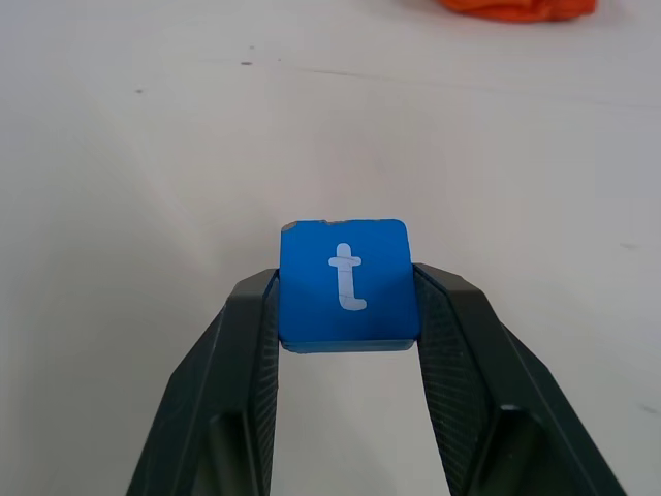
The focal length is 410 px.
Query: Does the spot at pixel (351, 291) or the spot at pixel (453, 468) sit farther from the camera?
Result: The spot at pixel (351, 291) lies farther out.
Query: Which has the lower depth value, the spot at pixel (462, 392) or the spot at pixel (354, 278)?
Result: The spot at pixel (462, 392) is nearer.
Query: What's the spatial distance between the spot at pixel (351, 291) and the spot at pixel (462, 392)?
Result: About 3.6 cm apart.
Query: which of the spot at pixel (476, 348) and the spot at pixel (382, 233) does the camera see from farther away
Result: the spot at pixel (382, 233)
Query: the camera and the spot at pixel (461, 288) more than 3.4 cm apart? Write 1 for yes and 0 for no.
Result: 1
